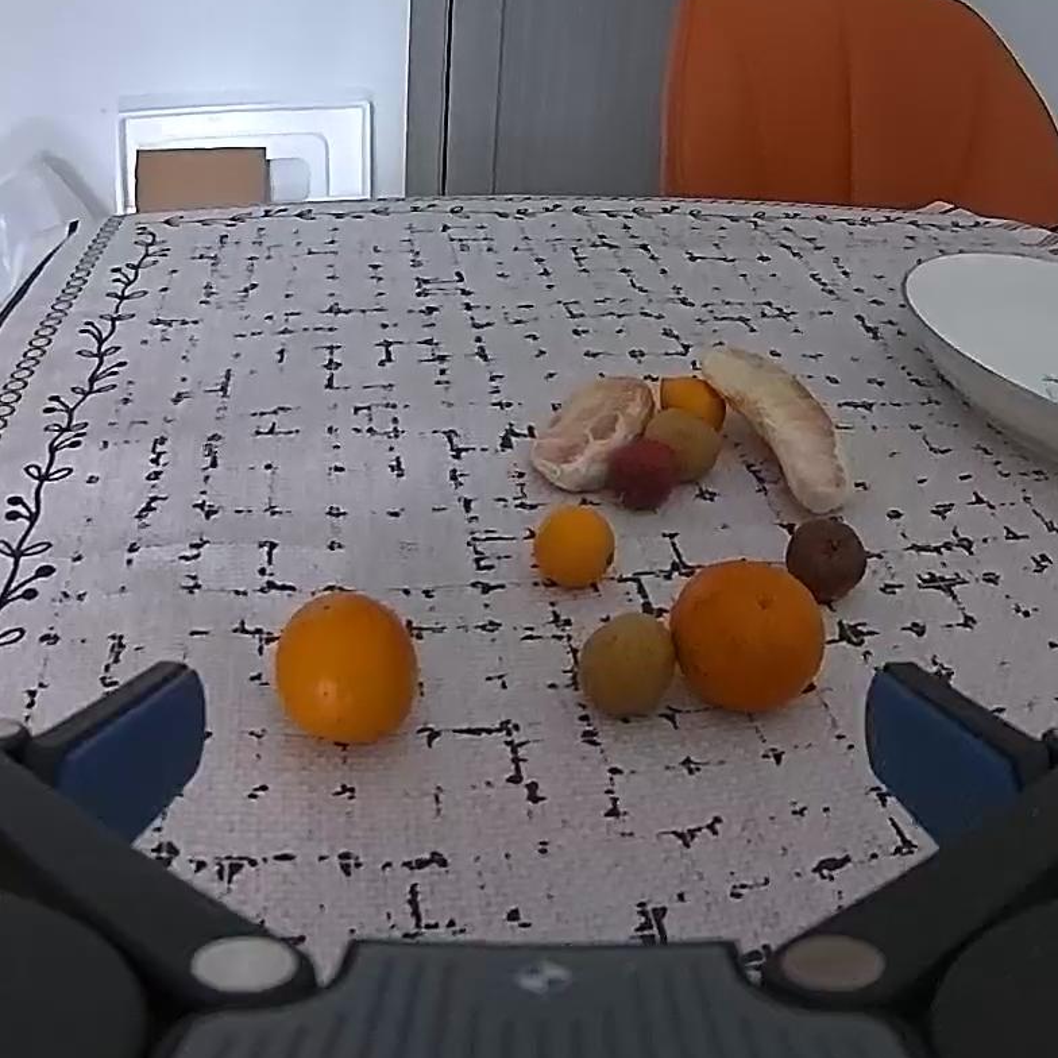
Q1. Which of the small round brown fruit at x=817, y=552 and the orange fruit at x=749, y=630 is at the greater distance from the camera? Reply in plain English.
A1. The small round brown fruit is more distant.

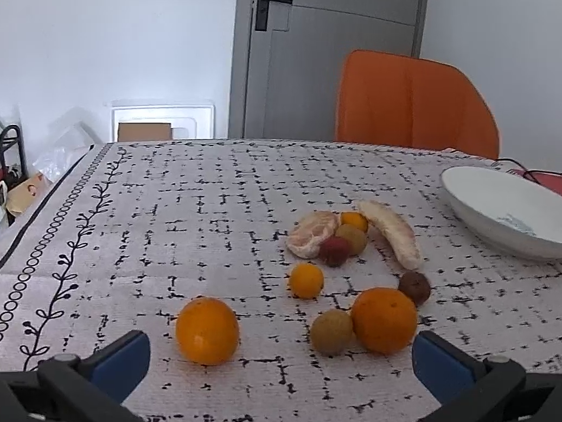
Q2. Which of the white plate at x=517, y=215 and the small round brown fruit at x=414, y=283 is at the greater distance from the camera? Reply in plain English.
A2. The white plate is more distant.

